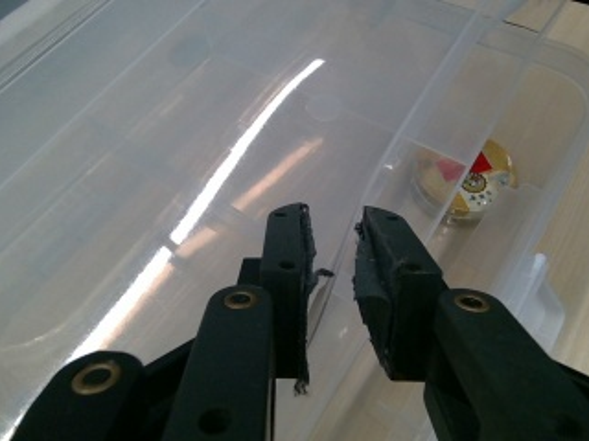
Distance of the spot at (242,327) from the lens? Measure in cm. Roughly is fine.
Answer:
6 centimeters.
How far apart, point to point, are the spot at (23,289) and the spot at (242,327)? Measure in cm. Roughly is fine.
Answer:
30 centimeters.
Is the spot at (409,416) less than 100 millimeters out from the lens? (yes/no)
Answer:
No.
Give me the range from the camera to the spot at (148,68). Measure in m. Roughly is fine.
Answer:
0.34 meters.
